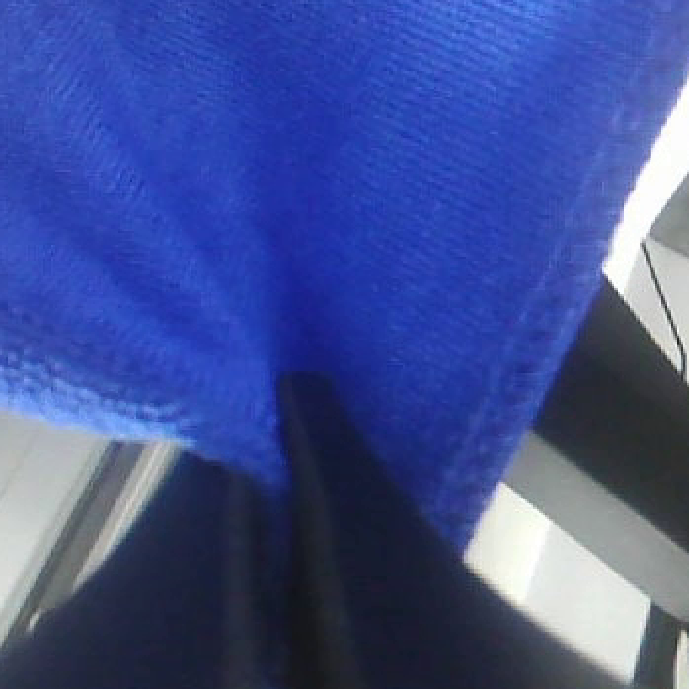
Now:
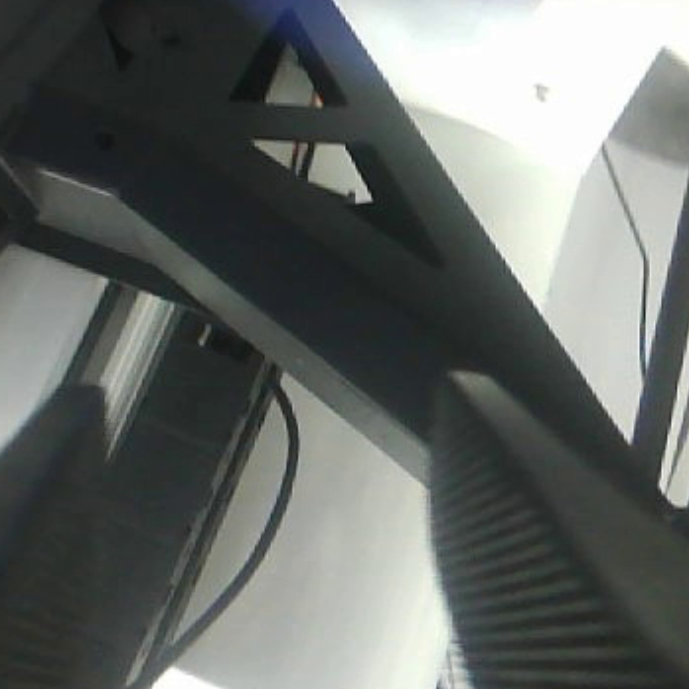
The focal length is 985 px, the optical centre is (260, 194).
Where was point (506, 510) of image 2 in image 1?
on the gripper
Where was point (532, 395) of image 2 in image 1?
moved
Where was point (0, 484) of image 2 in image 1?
on the gripper
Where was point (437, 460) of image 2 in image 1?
on the gripper
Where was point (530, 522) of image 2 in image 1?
on the gripper
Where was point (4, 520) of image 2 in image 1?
on the gripper
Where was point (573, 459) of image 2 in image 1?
on the gripper
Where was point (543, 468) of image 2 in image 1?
on the gripper
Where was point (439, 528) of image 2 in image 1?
on the gripper
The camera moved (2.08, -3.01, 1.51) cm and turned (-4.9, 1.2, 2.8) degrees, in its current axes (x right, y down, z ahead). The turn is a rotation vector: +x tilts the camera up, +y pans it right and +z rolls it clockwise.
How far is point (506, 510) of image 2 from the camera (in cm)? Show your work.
Match in image 1: it moves with the camera, so can't triangulate
Depth ≈ 9.3 cm
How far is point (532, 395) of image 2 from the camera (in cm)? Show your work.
Match in image 1: it moved, so can't triangulate
Depth ≈ 12.9 cm
